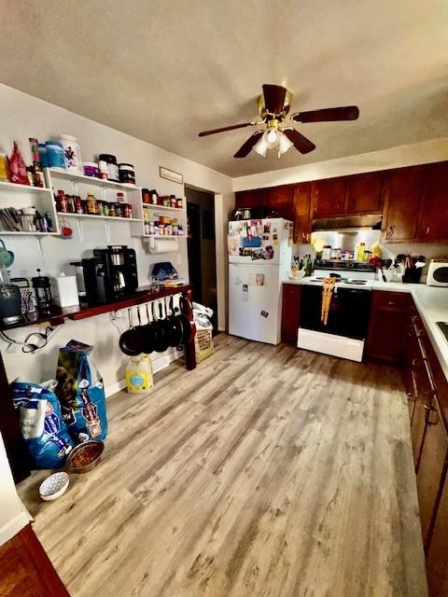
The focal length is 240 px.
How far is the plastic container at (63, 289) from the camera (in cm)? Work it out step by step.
Endpoints: (64, 274), (64, 308)
Real span ≈ 23.8 cm
Span in pixels = 308 - 274 = 34 px
Distance = focal length * real span / span in pixels = 240 * 23.8 / 34 = 168.0 cm
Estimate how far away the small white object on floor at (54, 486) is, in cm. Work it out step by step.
Endpoints: (39, 497), (68, 475)
Real span ≈ 20.7 cm
Span in pixels = sqrt((68 - 39)^2 + (497 - 475)^2) = 36 px
Distance = focal length * real span / span in pixels = 240 * 20.7 / 36 = 138.0 cm
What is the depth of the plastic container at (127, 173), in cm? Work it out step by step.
Endpoints: (126, 163), (126, 183)
Real span ≈ 17.3 cm
Span in pixels = 183 - 163 = 20 px
Distance = focal length * real span / span in pixels = 240 * 17.3 / 20 = 207.6 cm
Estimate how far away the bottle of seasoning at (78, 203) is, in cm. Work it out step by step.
Endpoints: (76, 195), (79, 214)
Real span ≈ 13.7 cm
Span in pixels = sqrt((79 - 76)^2 + (214 - 195)^2) = 19 px
Distance = focal length * real span / span in pixels = 240 * 13.7 / 19 = 173.1 cm
